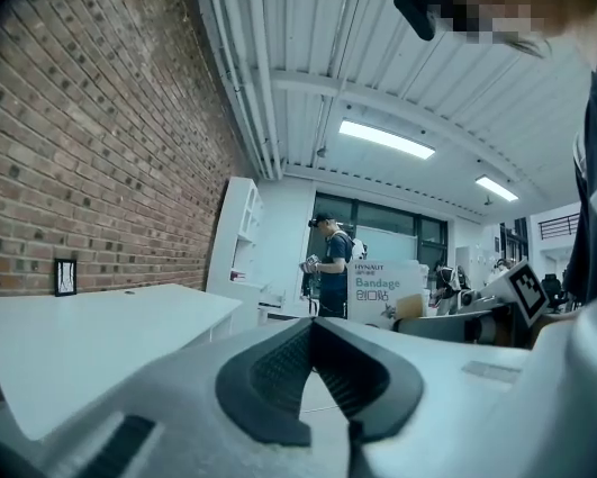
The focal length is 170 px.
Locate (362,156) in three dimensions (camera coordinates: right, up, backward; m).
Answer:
(1.110, 1.442, -2.656)

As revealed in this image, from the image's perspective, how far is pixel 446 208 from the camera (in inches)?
132.75

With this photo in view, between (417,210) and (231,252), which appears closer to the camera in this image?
(231,252)

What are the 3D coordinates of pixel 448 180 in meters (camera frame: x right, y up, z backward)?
(2.948, 1.155, -2.539)

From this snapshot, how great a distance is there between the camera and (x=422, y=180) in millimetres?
2840

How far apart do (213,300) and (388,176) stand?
3.543 metres

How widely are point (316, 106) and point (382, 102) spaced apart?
844 millimetres

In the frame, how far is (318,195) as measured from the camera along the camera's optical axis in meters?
3.586

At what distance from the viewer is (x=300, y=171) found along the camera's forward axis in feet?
10.635

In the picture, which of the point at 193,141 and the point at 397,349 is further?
the point at 193,141

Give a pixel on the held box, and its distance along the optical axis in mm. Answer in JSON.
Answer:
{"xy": [386, 292], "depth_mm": 165}

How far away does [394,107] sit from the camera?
1330 mm

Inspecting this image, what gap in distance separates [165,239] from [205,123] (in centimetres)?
102.6

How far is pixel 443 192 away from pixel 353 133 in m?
3.019

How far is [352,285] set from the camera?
0.178 meters

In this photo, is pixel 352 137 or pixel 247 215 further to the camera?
pixel 352 137

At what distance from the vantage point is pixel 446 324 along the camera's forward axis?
4.56 inches

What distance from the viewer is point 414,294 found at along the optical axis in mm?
157
